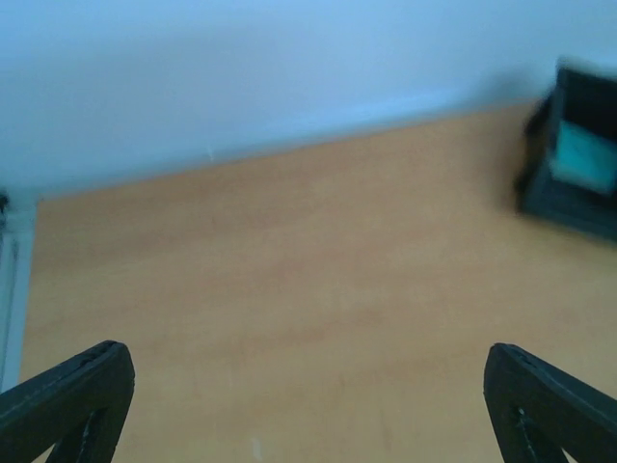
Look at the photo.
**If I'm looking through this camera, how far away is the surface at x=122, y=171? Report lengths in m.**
The camera is 0.444 m from the surface at x=122, y=171.

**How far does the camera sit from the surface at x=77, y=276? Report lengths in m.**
0.380 m from the camera.

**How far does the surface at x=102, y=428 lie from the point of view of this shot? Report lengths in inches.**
The surface at x=102, y=428 sits about 3.3 in away.

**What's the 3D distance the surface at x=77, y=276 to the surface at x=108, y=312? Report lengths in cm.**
Roughly 5.4 cm in a straight line.

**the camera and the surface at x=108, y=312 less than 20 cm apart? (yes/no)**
no

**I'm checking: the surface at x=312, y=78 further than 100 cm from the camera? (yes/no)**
no

